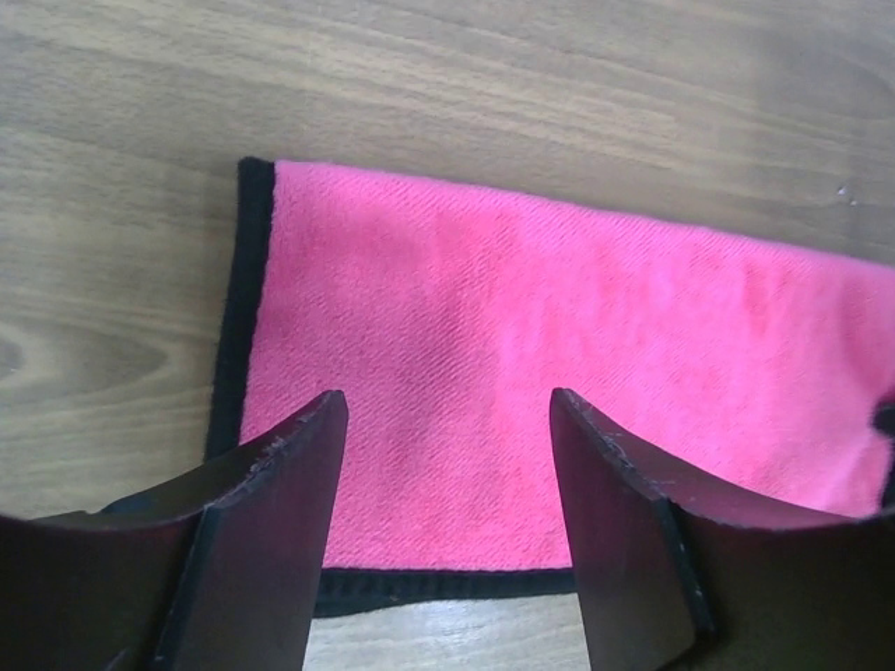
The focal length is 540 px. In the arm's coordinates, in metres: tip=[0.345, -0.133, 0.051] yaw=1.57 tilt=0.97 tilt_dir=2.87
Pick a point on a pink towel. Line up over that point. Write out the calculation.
Pink towel: at (439, 301)
Going straight down, the gripper lands at: (404, 387)
Error right in the picture ≈ 0.013 m
Error up in the picture ≈ 0.030 m
Picture right, in the arm's axes = (cos(yaw), sin(yaw)) = (cos(1.57), sin(1.57)) = (0.001, 1.000)
Picture up, in the arm's axes = (-sin(yaw), cos(yaw)) = (-1.000, 0.001)
Move = error right · picture right + error up · picture up = 0.013 · (0.001, 1.000) + 0.030 · (-1.000, 0.001) = (-0.030, 0.013) m
New position = tip + move = (0.345, -0.133) + (-0.030, 0.013) = (0.315, -0.120) m
Distance to move = √((-0.030)² + 0.013²) = 0.033 m
Already lined up (within 0.02 m)? 0.033 ≥ 0.02, so no
